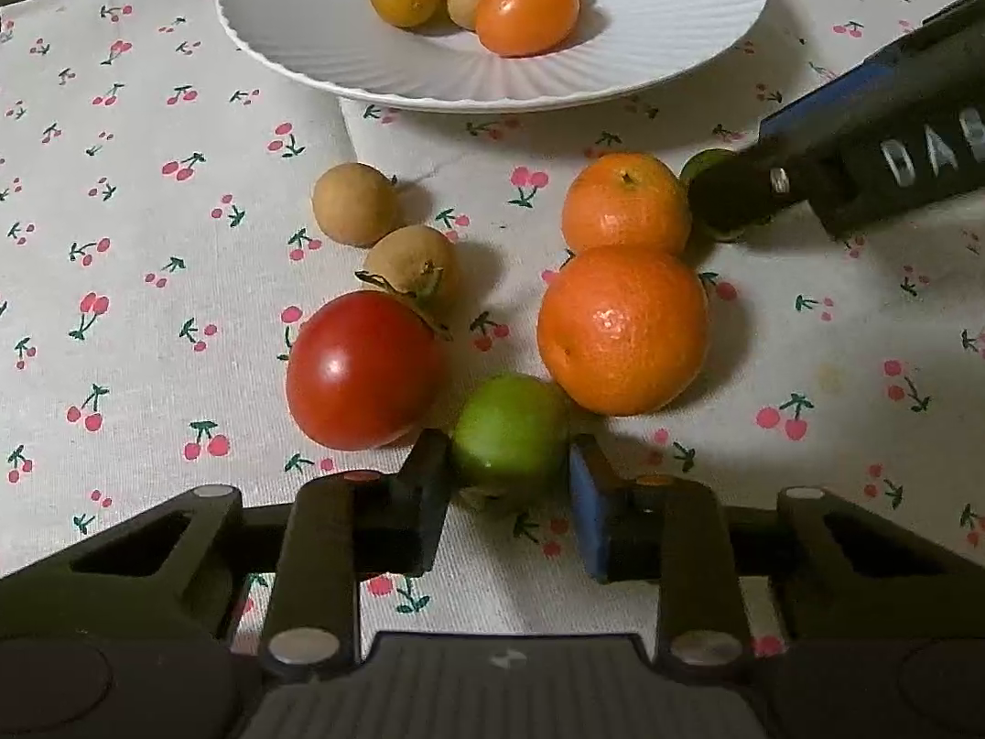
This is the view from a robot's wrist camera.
Input: To tow the cherry-print cloth near (x=117, y=266) closer to the centre of the photo, which side of it should the rope be tied to, left or right?
Output: right
Input: In a list sorted by increasing x-coordinate, would an object exactly at the image centre come after or before the cherry-print cloth near (x=117, y=266)?
Output: after
Input: Measuring horizontal pixel position from the image's left edge, is the green fruit near (x=509, y=443) nearer to that edge than the round brown fruit near (x=351, y=196)?
Output: no
Input: In a mirrored, selfie-style preview of this shot, which way from the green fruit near (x=509, y=443) is the round brown fruit near (x=351, y=196): right or left?
Output: right
